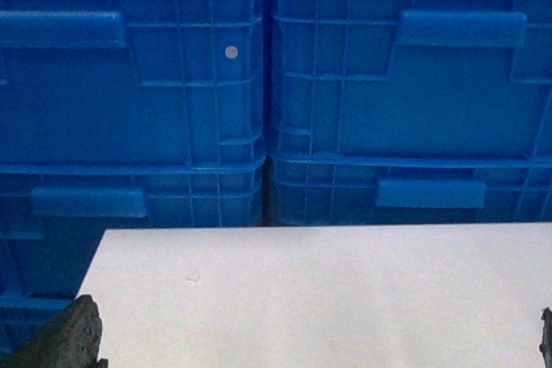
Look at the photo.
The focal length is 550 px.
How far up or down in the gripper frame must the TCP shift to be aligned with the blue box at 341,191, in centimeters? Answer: down by 19.7 cm
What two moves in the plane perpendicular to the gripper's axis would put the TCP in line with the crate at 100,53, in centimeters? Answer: left by 14.8 cm, down by 5.2 cm
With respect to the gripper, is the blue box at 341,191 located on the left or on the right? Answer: right
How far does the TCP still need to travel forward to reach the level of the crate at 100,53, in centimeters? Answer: 35.6 cm
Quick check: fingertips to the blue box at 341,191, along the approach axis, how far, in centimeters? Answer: 38.4 cm
